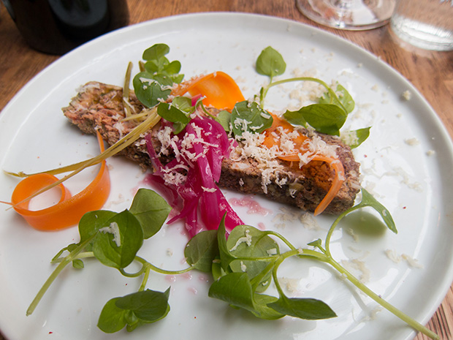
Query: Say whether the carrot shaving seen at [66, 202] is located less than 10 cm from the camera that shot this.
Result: no
